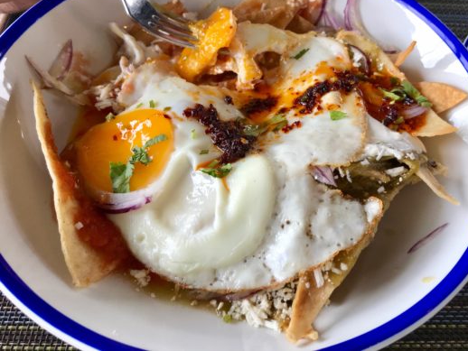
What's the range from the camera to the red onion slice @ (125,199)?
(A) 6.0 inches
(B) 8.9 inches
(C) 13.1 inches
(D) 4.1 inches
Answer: C
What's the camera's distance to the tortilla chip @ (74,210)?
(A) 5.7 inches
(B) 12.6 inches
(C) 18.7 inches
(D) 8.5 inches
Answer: B
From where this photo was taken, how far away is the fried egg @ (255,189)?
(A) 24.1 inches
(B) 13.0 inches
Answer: B
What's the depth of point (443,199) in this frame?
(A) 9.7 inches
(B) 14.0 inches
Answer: B
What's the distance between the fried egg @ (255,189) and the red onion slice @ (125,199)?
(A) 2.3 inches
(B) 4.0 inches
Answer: A
